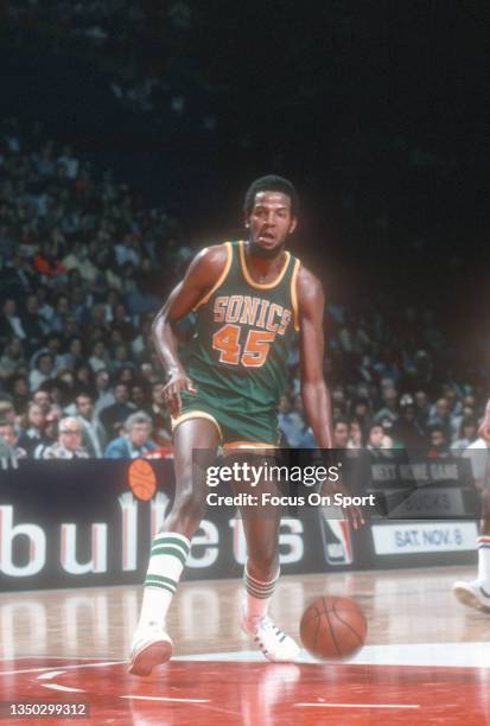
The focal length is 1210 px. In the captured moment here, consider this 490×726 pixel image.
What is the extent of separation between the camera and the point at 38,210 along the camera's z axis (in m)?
17.8

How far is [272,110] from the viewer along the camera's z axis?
2220 cm

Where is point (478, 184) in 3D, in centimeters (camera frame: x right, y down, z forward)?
(412, -315, 2133)

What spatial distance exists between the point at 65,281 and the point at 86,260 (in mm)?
1020

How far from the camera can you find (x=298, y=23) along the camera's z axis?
69.1 ft

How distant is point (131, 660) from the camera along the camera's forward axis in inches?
200

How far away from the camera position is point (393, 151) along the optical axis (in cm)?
2162

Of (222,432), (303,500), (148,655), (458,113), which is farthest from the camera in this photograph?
(458,113)

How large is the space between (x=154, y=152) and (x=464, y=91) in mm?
5758

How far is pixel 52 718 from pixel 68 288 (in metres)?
12.3

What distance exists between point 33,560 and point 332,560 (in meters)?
3.63

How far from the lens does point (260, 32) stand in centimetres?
2144

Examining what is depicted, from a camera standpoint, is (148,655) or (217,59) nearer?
(148,655)

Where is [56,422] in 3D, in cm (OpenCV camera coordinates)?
(-199, 63, 1273)

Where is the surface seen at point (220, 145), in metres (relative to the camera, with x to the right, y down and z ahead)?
(-0.47, -4.11, 22.81)

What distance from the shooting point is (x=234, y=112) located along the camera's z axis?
2256 cm

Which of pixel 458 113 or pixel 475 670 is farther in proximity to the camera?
pixel 458 113

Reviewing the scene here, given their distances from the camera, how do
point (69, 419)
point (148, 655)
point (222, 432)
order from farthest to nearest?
point (69, 419)
point (222, 432)
point (148, 655)

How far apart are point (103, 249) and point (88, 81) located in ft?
17.1

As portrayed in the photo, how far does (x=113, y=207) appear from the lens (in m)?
19.2

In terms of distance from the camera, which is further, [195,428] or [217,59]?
[217,59]

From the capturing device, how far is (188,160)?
74.6 ft

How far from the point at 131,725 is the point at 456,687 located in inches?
61.6
